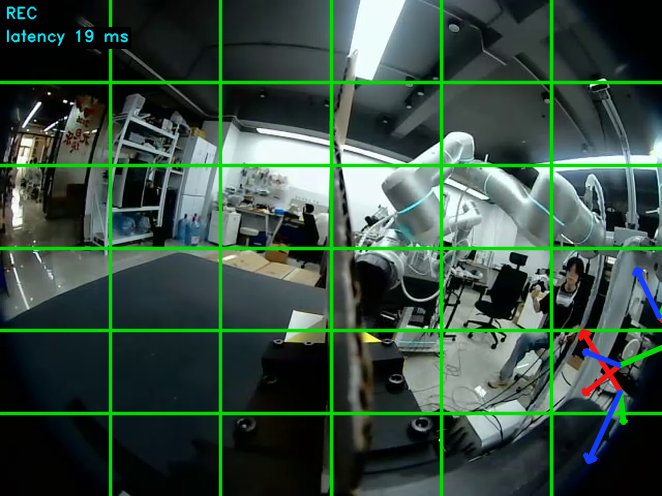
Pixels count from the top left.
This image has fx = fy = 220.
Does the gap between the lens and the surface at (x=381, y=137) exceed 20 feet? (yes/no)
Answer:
No.
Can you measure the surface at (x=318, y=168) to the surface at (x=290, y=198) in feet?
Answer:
Best guess: 3.1 feet.
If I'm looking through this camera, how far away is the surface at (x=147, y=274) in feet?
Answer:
About 1.4 feet.
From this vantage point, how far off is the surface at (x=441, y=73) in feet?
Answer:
Somewhere near 6.4 feet.
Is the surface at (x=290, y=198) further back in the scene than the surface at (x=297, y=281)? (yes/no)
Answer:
Yes.
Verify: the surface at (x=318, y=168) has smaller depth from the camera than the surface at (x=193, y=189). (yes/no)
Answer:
No.
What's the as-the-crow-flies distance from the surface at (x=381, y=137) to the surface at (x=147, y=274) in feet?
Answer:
Straight line: 15.9 feet.
